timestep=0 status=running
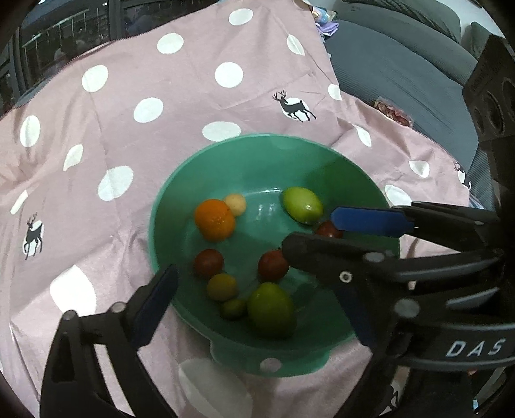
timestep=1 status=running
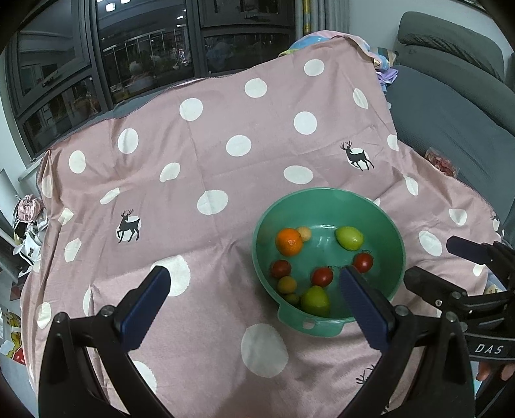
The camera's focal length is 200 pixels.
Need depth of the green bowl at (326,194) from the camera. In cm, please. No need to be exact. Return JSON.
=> {"result_cm": 31}
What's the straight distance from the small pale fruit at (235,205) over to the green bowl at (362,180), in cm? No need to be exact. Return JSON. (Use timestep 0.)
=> {"result_cm": 14}
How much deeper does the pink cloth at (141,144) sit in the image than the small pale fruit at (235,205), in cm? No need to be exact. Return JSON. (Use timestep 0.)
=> {"result_cm": 9}
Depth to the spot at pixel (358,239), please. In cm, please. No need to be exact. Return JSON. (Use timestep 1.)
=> {"result_cm": 29}
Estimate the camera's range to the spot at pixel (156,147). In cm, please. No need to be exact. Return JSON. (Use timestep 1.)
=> {"result_cm": 50}
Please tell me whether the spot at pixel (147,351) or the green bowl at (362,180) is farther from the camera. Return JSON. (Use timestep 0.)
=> {"result": "green bowl at (362,180)"}
